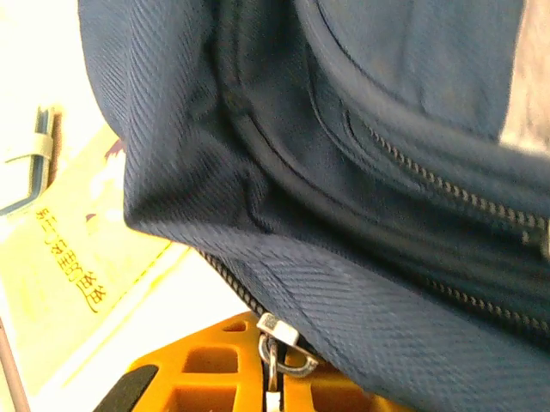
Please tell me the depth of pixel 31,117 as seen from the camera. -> Close to 36.6 cm.
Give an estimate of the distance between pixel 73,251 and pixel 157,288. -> I'd say 9.6 cm.
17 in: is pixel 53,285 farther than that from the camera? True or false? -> False
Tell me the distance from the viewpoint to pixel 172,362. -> I'd say 6.4 cm.
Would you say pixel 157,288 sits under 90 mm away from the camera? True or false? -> False
